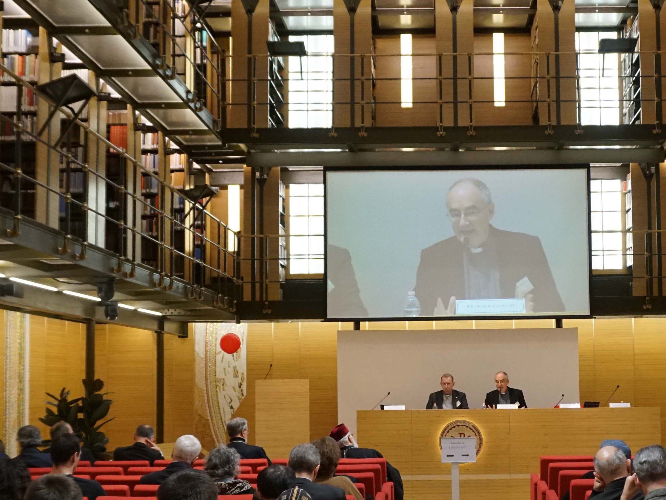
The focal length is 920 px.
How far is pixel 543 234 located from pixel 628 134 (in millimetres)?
1930

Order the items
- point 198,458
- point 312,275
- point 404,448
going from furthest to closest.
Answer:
point 312,275, point 404,448, point 198,458

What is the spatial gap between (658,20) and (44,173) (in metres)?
8.83

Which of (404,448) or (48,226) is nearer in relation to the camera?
(48,226)

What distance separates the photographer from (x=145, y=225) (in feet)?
43.7

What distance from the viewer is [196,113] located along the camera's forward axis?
1259 centimetres

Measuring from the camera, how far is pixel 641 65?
43.6 feet

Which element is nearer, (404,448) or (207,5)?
(404,448)

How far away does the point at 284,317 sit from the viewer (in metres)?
14.0

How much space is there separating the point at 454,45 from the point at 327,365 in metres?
5.50

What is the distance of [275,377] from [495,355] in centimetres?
431

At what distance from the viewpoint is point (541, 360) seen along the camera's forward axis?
12433 mm

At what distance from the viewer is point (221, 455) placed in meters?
4.94

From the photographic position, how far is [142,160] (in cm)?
1344

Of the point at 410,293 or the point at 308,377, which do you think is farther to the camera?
the point at 308,377

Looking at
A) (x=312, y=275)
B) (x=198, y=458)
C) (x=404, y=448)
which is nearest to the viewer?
(x=198, y=458)

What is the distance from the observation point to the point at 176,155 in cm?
1515

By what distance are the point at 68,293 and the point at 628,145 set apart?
25.6 feet

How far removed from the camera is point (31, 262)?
915 centimetres

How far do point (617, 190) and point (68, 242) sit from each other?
1002 centimetres

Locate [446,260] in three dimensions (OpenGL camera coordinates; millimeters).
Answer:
(1593, -146, -12762)

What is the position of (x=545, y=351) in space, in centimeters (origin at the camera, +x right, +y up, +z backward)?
(294, -140, -1244)

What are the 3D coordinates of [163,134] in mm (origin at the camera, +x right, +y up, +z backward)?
(-2351, 1615, -13686)
